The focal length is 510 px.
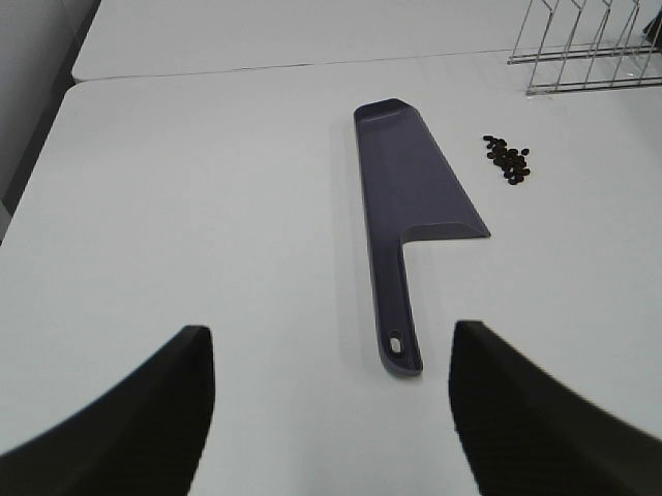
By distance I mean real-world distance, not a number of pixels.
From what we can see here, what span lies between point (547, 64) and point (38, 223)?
60.8cm

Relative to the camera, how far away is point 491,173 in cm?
52.5

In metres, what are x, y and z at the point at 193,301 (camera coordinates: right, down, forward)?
(-0.113, 0.064, 0.428)

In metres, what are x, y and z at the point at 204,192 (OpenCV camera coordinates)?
(-0.125, -0.033, 0.510)

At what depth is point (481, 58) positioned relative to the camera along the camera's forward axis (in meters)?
0.661

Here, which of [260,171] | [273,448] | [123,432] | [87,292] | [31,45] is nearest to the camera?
[123,432]

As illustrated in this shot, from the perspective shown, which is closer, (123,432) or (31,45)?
(123,432)

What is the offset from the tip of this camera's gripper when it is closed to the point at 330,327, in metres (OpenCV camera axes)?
(0.001, 0.050, 0.291)

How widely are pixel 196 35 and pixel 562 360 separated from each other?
0.598m

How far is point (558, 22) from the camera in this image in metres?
0.717

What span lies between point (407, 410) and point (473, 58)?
475 millimetres

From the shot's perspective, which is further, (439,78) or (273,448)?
(439,78)

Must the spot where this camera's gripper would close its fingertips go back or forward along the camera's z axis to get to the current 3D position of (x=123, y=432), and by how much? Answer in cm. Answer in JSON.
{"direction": "back", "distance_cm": 4.6}

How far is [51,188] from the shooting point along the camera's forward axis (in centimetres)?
51.6

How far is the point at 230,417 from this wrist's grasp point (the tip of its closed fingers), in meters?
0.274

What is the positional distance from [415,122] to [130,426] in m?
0.533

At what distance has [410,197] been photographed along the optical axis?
0.499 m

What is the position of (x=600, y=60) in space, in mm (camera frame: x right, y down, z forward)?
(345, -210, 656)

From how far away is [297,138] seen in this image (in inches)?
22.14

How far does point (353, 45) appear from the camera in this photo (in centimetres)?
68.4

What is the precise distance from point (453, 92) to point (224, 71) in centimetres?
28.5

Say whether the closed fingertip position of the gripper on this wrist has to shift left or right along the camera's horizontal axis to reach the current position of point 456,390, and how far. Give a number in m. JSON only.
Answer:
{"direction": "right", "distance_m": 0.029}

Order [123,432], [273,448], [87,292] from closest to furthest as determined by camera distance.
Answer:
[123,432] < [273,448] < [87,292]

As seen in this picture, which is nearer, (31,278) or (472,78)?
(31,278)

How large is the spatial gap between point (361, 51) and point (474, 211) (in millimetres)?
302

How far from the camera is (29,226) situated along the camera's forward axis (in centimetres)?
48.3

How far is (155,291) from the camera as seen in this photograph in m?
0.435
